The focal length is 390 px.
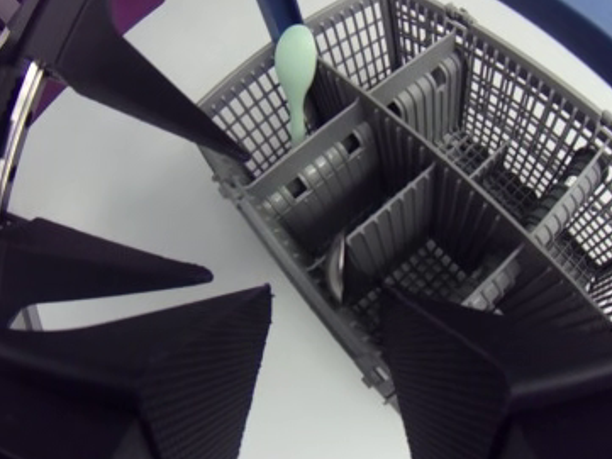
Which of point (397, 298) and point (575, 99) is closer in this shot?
point (397, 298)

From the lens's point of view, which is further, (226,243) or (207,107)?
(226,243)

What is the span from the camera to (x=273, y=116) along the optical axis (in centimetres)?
23.5

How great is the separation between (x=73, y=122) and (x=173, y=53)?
163mm

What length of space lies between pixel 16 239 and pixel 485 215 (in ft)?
0.553

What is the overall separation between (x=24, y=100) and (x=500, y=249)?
0.190m

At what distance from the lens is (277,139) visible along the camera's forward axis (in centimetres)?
24.9

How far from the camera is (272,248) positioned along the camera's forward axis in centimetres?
15.3

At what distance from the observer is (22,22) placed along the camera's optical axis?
8.6cm

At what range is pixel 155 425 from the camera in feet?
0.182

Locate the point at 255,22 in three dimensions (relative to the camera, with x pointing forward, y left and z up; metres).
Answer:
(0.387, 0.061, 0.231)

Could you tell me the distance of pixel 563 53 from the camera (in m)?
0.269

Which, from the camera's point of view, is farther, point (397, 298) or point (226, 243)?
point (226, 243)

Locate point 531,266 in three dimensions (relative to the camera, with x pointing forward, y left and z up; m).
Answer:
(0.133, -0.088, -0.016)

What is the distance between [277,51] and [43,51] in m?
0.123

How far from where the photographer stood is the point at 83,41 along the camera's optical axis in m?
0.092

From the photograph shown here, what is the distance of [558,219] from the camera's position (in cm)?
14.0

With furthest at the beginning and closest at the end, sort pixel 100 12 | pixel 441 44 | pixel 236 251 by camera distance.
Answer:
pixel 236 251 → pixel 441 44 → pixel 100 12

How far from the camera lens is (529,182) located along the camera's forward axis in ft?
0.695

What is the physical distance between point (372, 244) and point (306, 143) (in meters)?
0.056

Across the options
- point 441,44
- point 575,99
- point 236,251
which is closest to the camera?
point 575,99

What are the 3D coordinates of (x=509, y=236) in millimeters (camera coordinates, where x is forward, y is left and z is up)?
(136, -79, -4)

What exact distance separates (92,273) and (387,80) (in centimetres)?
15.4
